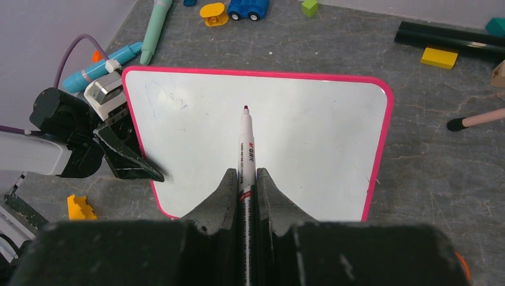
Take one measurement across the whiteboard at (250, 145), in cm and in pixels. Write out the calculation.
True span ≈ 34.3 cm
Edges: (139, 141), (382, 151)
Span in the image = √((382 − 139)² + (151 − 141)²) = 243 px
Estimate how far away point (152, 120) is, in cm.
37.8
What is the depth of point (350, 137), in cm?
28.7
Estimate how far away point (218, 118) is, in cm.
33.5
